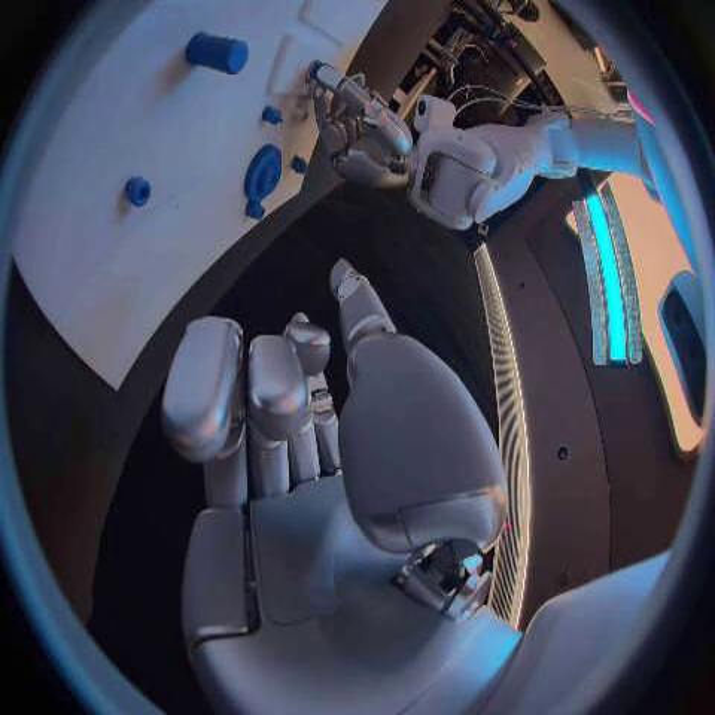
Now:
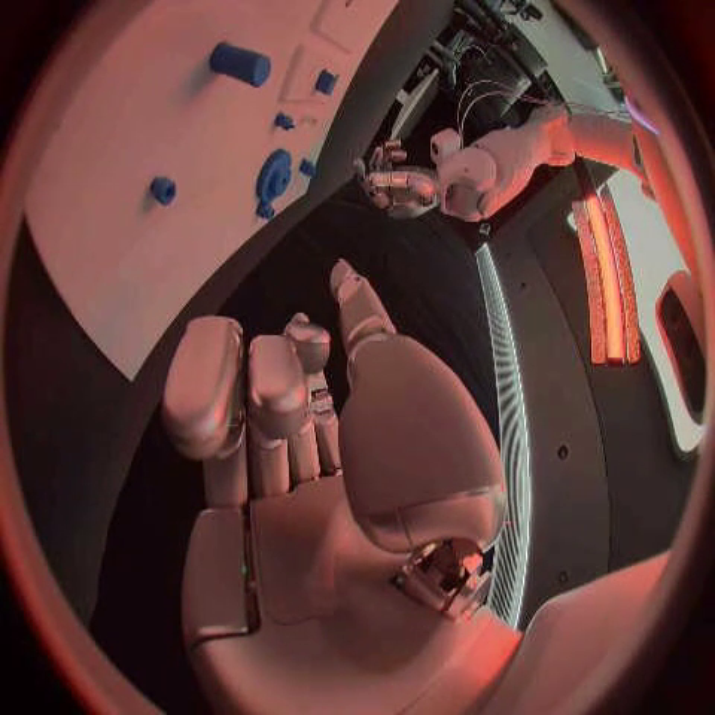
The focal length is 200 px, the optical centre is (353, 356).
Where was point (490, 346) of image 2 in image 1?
[489, 346]
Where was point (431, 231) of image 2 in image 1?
[429, 232]
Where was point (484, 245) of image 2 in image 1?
[483, 245]
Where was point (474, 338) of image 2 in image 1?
[473, 339]
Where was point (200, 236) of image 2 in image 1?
[185, 236]
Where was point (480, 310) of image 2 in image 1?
[479, 311]
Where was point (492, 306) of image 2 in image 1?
[490, 306]
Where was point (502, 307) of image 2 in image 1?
[500, 308]
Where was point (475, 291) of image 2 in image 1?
[474, 291]
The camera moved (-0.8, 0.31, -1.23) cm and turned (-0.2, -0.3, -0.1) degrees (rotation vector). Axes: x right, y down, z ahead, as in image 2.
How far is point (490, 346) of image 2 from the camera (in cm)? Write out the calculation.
In image 1: (489, 346)
Lens distortion: too large to triangulate
Depth ≈ 153.7 cm
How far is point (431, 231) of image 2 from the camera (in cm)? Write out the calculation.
In image 1: (429, 232)
Lens distortion: too large to triangulate
Depth ≈ 175.8 cm
